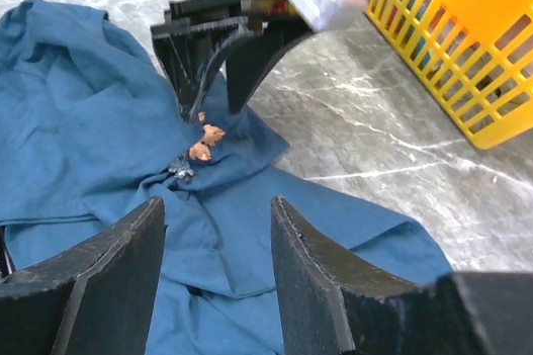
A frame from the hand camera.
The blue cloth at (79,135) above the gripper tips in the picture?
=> Yes
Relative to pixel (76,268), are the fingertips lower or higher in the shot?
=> Higher
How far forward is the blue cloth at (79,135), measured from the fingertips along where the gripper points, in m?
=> 0.174 meters
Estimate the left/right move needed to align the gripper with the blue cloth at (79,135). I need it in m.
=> Left by 0.138 meters
